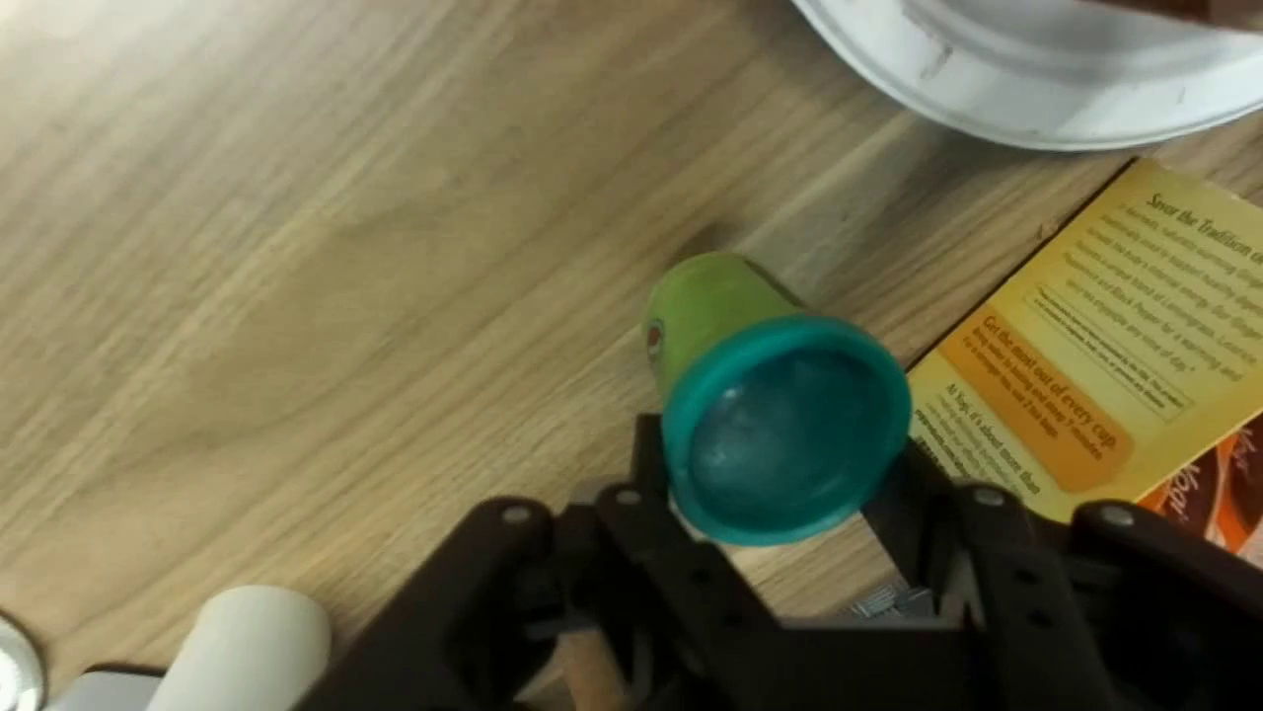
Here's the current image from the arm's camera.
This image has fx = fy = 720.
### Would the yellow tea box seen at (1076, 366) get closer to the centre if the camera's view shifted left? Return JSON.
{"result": "no"}

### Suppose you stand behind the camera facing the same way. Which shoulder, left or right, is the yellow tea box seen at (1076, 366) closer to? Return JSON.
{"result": "right"}

